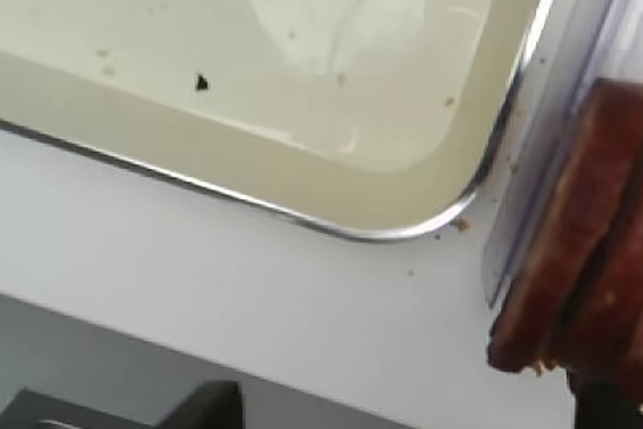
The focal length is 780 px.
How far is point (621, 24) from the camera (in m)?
0.189
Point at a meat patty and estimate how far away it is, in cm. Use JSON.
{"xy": [583, 204], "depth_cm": 13.5}
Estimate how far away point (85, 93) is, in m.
0.199
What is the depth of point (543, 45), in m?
0.193
